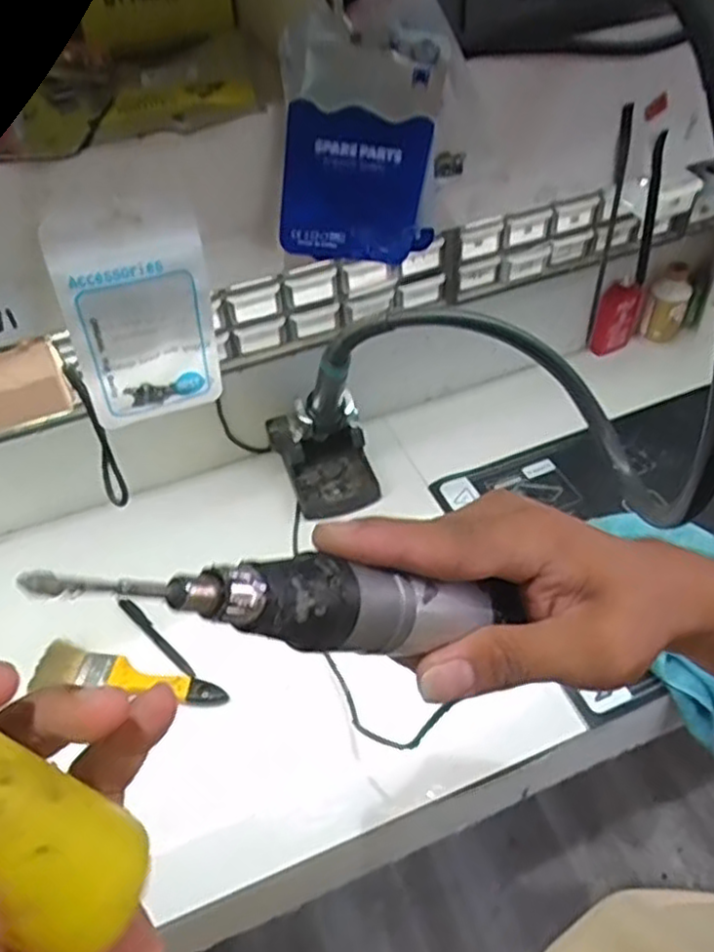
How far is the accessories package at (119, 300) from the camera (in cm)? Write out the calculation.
Edge pixels: (109, 200), (168, 413)
Real size across the view ≈ 12.6 cm
Apparent size = √((168 - 109)² + (413 - 200)²) = 221 px
Focal length ≈ 720 px
Distance from the camera = focal length × real size / apparent size = 720 × 12.6 / 221 = 41.0 cm
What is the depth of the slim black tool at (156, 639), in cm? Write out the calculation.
Edge pixels: (121, 599), (195, 677)
Real size across the view ≈ 11.4 cm
Apparent size = √((195 - 121)² + (677 - 599)²) = 108 px
Distance from the camera = focal length × real size / apparent size = 720 × 11.4 / 108 = 76.0 cm
